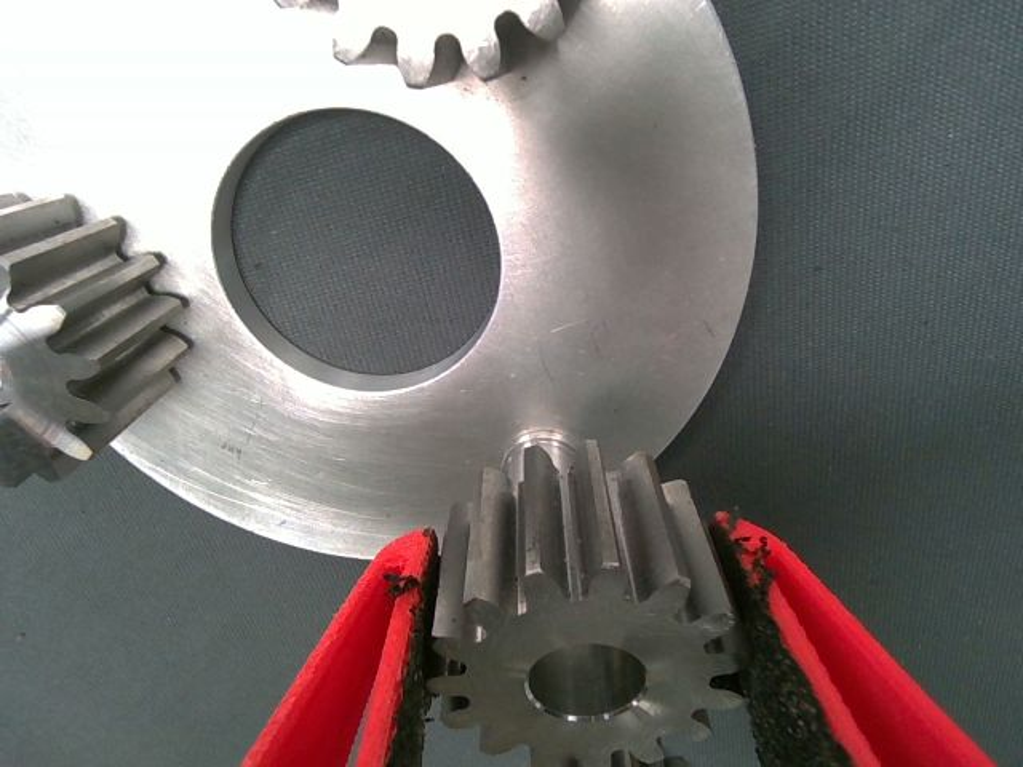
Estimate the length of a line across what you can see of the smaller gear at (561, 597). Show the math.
Real size ≈ 3.6 cm
Opposite edges: (438, 597), (728, 597)
Size in pixels = 728 - 438 = 290 px
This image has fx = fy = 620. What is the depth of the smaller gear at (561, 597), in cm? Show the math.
Distance = focal length × real size / size in pixels = 620 × 3.6 / 290 = 7.7 cm
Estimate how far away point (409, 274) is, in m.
0.114
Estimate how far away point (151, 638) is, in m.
0.165
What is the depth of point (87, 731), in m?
0.185
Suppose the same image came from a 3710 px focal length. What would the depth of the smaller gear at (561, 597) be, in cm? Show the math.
Distance = focal length × real size / size in pixels = 3710 × 3.6 / 290 = 46.1 cm
